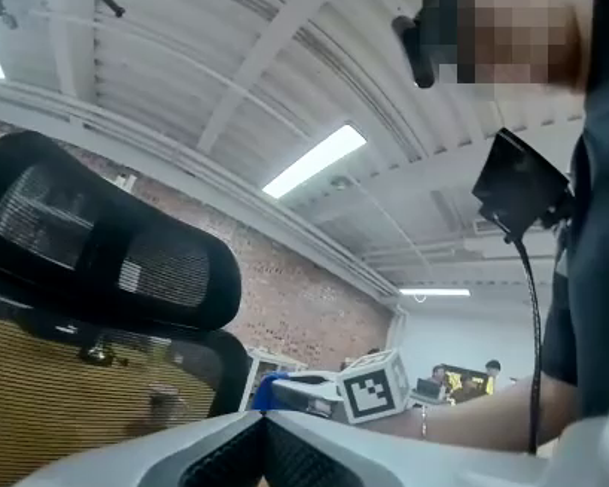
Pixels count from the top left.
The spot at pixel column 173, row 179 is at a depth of 254.6 cm.
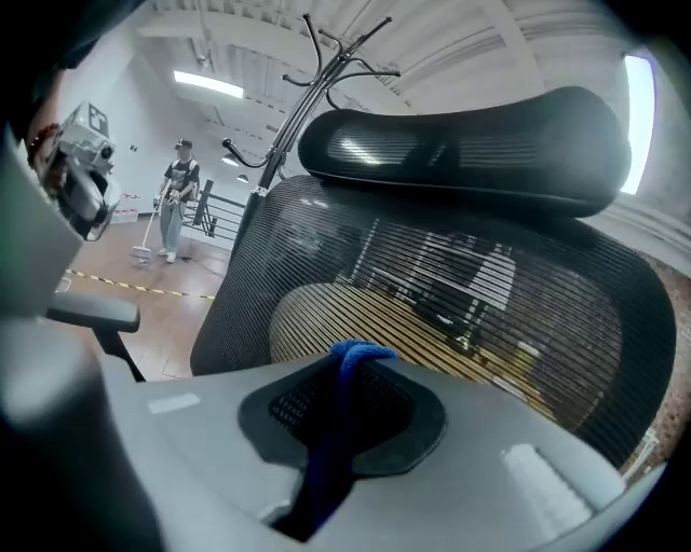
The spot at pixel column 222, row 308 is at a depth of 22.8 cm.
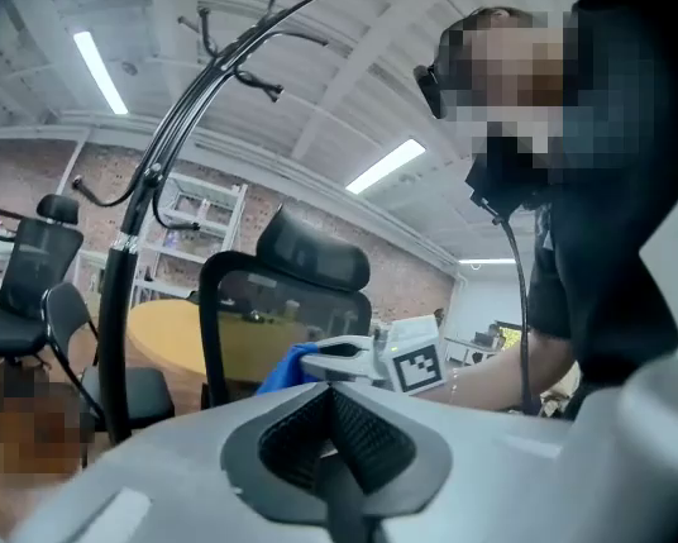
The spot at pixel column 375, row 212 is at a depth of 330.4 cm.
